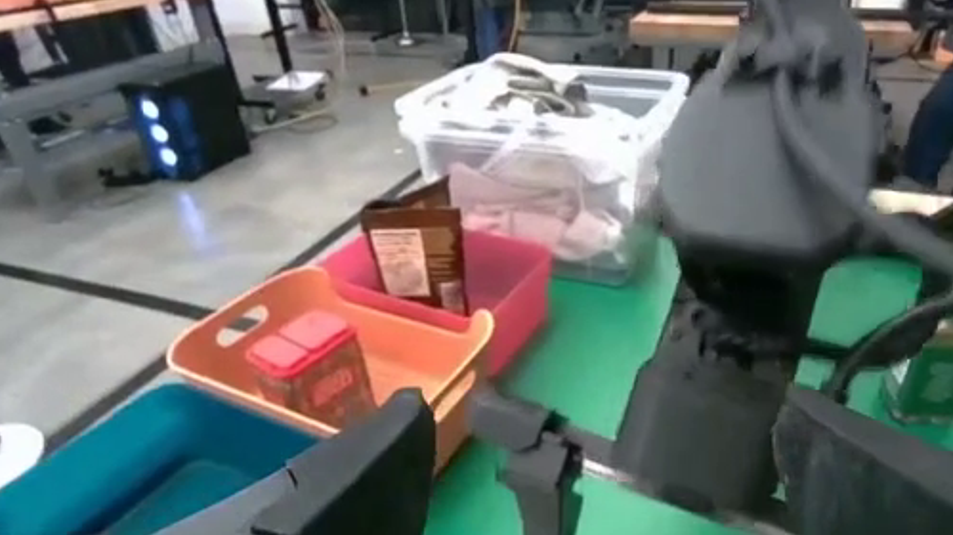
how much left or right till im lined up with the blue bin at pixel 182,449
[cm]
27.9 left
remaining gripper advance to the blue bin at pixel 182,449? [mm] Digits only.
293
